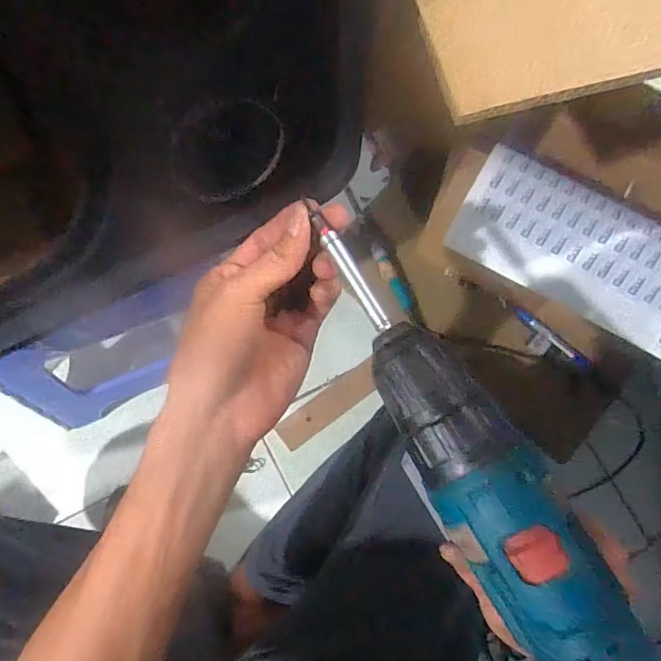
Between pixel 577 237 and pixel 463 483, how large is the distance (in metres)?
0.31

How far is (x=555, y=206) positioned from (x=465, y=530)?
333mm

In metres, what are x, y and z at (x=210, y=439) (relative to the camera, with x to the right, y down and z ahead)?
(-0.061, 0.056, 0.231)

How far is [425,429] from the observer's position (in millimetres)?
201

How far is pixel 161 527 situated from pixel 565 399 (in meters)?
0.50

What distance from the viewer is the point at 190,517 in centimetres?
23.4

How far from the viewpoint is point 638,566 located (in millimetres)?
603

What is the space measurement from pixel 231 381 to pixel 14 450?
633 millimetres

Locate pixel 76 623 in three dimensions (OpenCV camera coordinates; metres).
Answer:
(-0.135, 0.155, 0.225)

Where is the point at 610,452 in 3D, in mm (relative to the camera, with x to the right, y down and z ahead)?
(378, 168, 614)

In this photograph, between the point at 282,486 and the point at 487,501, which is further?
the point at 282,486

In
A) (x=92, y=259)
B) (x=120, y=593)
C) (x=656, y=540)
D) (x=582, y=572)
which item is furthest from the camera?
(x=656, y=540)

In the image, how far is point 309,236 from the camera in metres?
0.25

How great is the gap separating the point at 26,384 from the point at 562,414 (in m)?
0.62

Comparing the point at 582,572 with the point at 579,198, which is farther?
the point at 579,198

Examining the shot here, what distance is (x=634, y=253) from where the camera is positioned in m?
0.41

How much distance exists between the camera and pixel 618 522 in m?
0.62

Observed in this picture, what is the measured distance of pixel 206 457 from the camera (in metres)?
0.23

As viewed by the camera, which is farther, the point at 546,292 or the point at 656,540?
the point at 656,540

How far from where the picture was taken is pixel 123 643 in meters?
0.23

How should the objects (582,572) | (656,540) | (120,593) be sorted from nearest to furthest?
(582,572) < (120,593) < (656,540)

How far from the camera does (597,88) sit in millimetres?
260

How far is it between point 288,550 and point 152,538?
292 mm
